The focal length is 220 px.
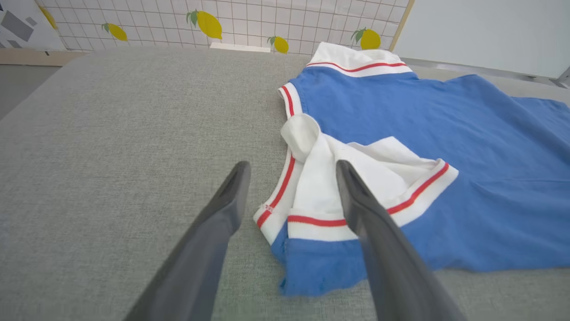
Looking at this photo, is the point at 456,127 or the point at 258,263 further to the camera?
the point at 456,127

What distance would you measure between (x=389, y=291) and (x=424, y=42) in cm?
126.4

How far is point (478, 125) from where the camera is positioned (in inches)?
9.89

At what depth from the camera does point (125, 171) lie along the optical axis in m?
0.178

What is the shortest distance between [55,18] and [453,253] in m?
1.217

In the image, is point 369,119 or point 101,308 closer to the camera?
point 101,308

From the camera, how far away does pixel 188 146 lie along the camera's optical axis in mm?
199

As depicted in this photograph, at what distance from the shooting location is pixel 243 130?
0.709 feet

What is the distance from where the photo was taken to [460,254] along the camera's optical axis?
14.4 centimetres

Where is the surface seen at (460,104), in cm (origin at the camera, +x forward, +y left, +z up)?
(28.0, -23.5, 6.3)

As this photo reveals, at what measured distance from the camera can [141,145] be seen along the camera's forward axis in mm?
197

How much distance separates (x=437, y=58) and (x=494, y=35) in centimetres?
25.9

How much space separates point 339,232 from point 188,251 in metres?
0.105

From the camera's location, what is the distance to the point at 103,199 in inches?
6.39

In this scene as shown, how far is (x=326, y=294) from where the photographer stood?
136 mm

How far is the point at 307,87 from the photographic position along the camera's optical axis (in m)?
0.252

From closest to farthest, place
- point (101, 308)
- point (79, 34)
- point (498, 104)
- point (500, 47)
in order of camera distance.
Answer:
point (101, 308) < point (498, 104) < point (79, 34) < point (500, 47)

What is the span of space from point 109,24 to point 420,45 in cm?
129.9

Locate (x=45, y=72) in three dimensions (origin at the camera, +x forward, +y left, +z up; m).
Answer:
(0.829, 0.971, 0.323)

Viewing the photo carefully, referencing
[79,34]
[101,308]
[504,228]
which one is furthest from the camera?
[79,34]

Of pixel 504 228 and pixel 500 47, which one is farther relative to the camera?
pixel 500 47

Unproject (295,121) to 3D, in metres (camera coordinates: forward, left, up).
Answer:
(0.196, -0.010, 0.028)

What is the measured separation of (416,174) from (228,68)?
0.846 ft
